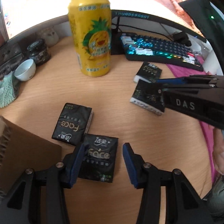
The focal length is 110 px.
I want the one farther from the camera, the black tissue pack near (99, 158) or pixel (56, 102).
Pixel (56, 102)
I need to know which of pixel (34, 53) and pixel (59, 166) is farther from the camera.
Pixel (34, 53)
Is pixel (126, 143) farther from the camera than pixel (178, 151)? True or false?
False
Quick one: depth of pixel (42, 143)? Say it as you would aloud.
Eighty-seven millimetres
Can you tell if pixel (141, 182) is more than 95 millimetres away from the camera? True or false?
False
